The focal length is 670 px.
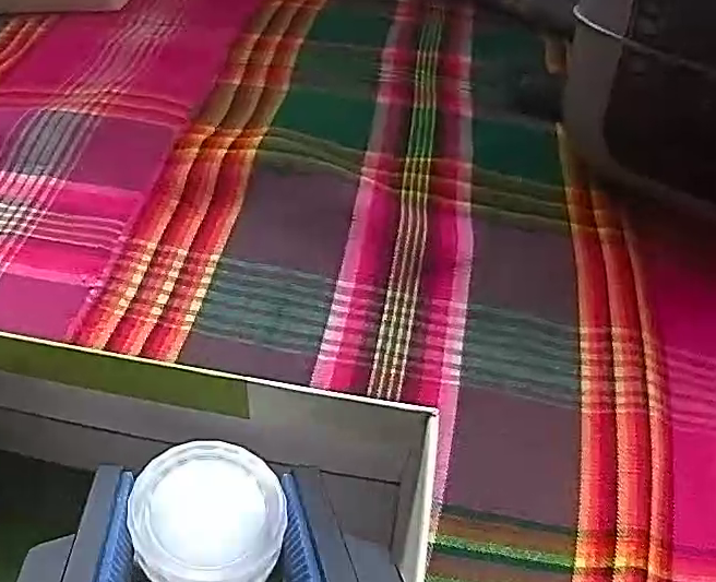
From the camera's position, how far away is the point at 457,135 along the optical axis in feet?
0.833

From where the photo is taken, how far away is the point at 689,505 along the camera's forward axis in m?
0.162

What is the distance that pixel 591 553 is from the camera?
0.497 ft

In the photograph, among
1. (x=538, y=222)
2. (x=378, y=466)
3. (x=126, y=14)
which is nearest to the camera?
(x=378, y=466)

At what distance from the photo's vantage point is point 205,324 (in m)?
0.185

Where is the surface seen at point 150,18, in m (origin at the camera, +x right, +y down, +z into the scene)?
(-0.097, -0.137, 0.302)

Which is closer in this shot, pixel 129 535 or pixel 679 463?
pixel 129 535

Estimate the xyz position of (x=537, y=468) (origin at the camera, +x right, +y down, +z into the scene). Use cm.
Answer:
(4.8, 4.4, 16.6)

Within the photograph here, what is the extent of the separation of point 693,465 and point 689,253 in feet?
0.282

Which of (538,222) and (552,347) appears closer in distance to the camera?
(552,347)

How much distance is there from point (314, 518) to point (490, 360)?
0.097 metres

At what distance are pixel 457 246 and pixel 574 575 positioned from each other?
10.7 cm

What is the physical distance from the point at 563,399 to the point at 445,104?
137mm

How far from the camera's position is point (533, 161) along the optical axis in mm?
248

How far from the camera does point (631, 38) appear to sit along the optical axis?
0.195m

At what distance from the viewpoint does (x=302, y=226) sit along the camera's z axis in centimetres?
21.1

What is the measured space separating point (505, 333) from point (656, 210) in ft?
0.313

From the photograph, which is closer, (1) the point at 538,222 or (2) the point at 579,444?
(2) the point at 579,444

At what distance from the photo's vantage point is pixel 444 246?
8.37 inches

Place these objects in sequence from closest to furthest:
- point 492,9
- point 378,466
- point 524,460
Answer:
point 378,466, point 524,460, point 492,9

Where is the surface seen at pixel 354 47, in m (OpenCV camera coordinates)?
(0.002, -0.109, 0.291)

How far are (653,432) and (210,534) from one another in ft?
0.424

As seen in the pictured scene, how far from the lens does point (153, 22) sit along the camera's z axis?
0.299m
